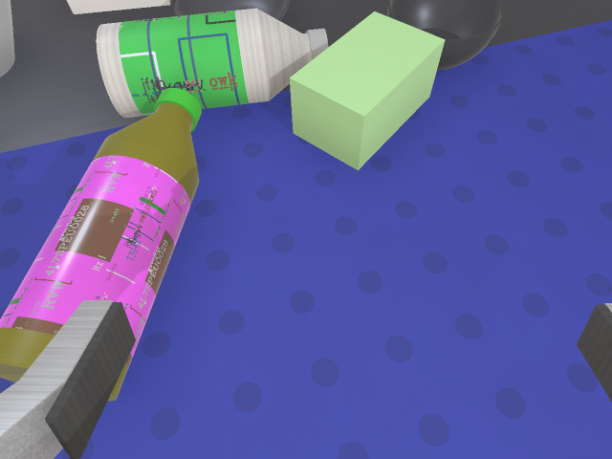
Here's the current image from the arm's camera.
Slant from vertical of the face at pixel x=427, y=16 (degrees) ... 35
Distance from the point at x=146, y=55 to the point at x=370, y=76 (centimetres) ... 15
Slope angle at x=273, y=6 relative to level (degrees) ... 41
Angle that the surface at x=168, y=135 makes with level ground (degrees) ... 42
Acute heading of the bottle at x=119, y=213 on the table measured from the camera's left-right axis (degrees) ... 81
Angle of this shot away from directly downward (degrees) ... 33
